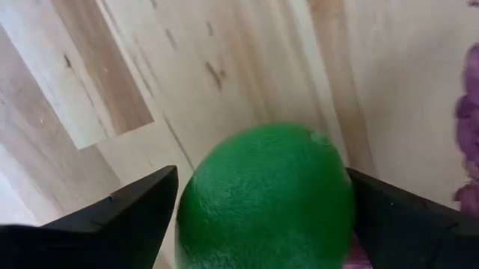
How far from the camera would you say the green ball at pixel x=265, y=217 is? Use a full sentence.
Measured from the camera, the green ball is 7.7 cm away.

